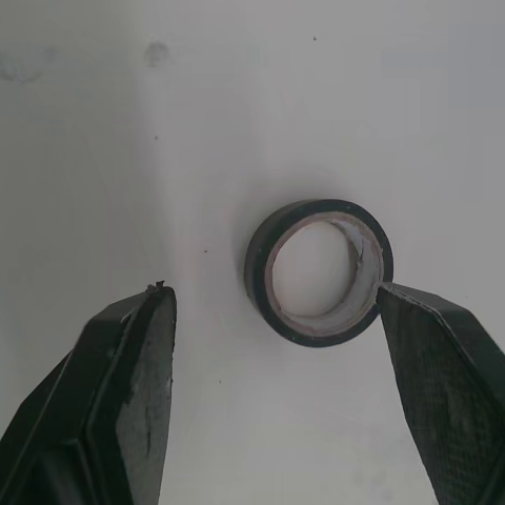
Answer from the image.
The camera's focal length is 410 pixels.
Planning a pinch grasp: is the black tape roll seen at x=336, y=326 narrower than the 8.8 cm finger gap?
yes
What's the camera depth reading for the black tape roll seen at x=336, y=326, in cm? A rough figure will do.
15 cm from the camera.
